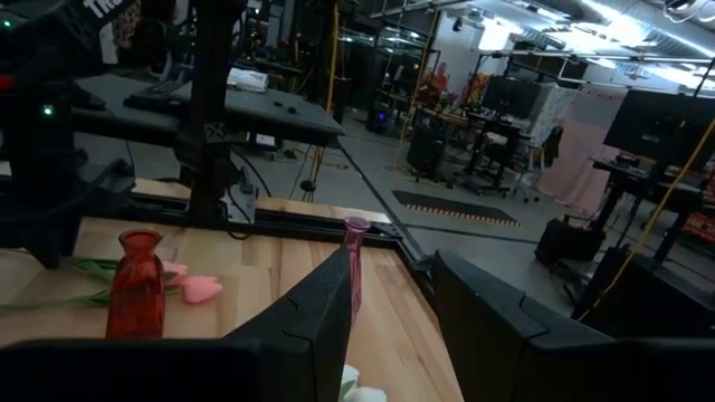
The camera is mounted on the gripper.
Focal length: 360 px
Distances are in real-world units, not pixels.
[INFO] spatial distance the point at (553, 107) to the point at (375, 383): 4.88 m
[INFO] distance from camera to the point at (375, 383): 0.40 m
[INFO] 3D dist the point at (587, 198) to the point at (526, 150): 0.90 m
